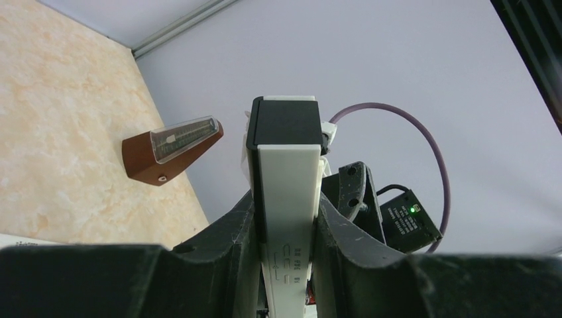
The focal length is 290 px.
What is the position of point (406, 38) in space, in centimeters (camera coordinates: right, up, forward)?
(33.1, 33.0, 77.9)

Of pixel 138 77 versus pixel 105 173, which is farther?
pixel 138 77

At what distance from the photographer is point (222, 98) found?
2.794ft

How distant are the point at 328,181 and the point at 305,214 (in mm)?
154

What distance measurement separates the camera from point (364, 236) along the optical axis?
87 mm

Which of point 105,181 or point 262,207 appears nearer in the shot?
point 262,207

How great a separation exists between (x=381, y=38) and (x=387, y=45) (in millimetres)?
26

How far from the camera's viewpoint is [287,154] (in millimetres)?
85

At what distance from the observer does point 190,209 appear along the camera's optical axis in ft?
2.437

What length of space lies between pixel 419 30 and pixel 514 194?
50.9 cm

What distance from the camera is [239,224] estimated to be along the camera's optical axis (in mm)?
95

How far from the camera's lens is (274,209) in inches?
3.95

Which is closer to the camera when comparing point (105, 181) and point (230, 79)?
point (105, 181)

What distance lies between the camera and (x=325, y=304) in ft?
0.273

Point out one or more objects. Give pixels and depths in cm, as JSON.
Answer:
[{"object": "remote control", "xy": [284, 165], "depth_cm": 8.8}]

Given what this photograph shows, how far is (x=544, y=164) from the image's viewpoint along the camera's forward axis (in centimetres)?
74.1

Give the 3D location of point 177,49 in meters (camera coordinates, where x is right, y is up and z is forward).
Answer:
(-0.329, 0.333, 0.865)

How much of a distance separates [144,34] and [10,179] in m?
0.612
